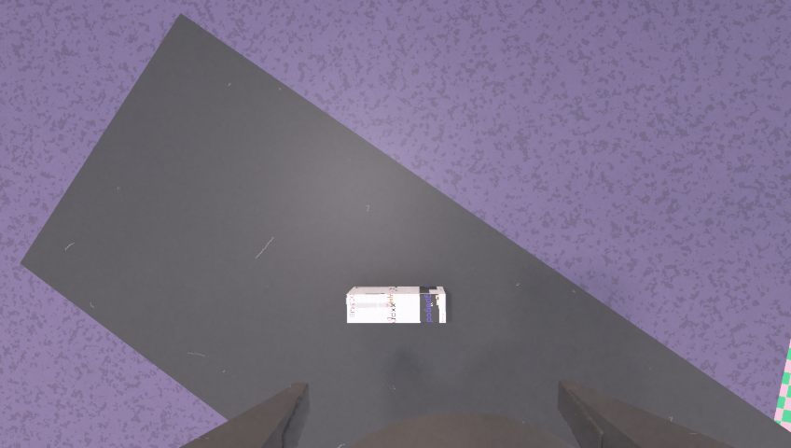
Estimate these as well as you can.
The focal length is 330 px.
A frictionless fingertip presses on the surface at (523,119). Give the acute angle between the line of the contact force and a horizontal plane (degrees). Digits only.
90

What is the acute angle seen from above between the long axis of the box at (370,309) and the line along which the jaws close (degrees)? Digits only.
0

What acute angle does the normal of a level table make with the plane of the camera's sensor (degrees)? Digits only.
86

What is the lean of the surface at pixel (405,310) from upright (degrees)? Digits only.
90

